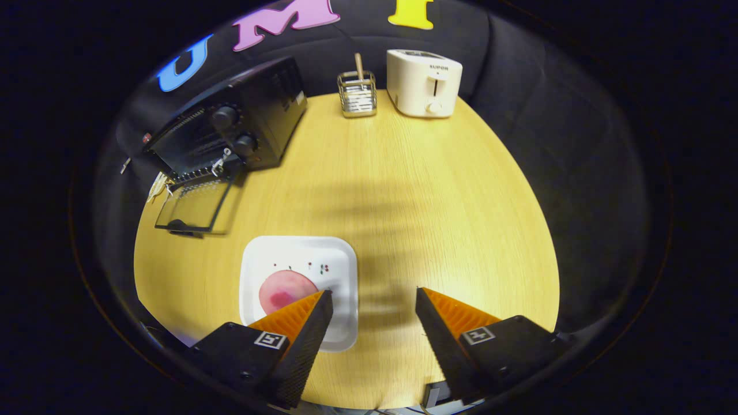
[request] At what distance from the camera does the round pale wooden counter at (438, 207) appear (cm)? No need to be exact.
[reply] 26
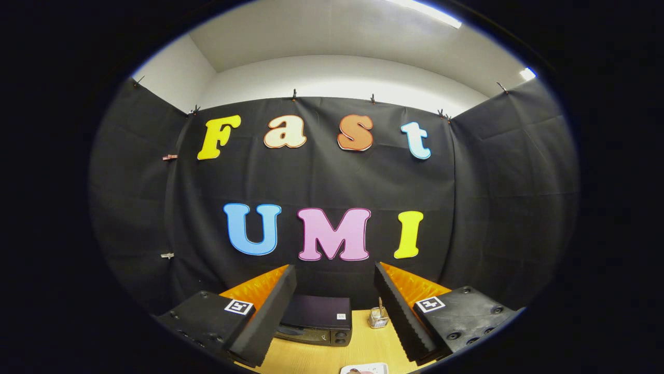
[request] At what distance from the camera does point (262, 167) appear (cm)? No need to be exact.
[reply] 77
